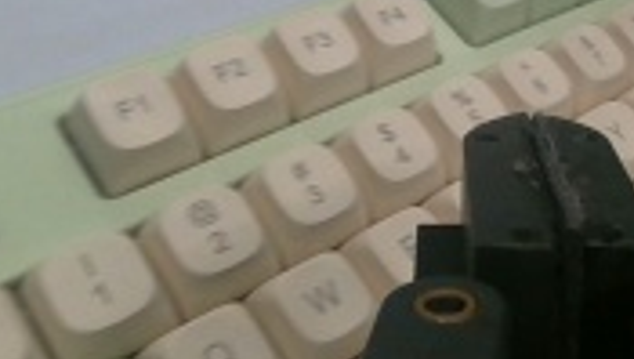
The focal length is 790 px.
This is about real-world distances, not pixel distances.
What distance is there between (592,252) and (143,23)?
0.534 feet

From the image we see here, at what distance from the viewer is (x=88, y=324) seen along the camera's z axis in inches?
4.72

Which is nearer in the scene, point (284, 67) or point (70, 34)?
point (284, 67)

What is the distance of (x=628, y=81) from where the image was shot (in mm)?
173

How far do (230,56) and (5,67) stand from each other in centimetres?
7.3

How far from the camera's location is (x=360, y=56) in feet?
0.521

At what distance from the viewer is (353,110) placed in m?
0.158

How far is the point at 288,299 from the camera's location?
0.128 meters

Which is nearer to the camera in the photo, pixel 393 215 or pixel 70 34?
pixel 393 215

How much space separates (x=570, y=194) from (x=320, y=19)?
8.9 centimetres

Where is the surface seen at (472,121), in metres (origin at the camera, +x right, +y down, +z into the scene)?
(0.031, -0.011, 0.153)

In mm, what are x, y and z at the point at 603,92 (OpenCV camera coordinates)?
(64, -19, 168)

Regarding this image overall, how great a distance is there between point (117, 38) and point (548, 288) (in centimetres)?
15.8

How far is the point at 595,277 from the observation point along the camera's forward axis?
0.242ft

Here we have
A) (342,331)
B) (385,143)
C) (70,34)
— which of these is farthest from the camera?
(70,34)

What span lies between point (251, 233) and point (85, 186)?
0.031m

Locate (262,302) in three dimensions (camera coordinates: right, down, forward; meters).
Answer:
(-0.008, 0.020, 0.128)

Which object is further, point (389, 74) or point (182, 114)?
point (389, 74)

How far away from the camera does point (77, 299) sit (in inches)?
4.79

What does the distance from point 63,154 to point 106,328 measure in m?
0.039

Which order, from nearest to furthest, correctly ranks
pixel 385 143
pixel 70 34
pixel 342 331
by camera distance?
1. pixel 342 331
2. pixel 385 143
3. pixel 70 34

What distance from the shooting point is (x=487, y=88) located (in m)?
0.158

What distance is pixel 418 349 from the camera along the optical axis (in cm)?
6.6
